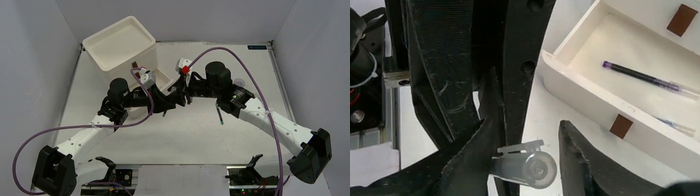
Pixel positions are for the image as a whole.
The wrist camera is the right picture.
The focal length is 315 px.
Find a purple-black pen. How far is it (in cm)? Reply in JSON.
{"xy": [650, 77], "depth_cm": 45.5}
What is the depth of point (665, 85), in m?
0.45
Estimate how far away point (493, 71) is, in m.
0.15
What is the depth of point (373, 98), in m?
0.46
